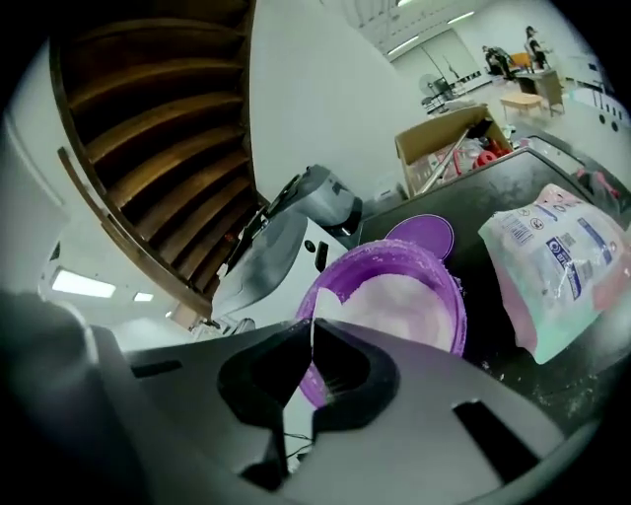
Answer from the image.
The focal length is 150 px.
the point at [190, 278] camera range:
1144 millimetres
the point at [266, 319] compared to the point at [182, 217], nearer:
The point at [266, 319]
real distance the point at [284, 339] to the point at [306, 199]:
914 millimetres
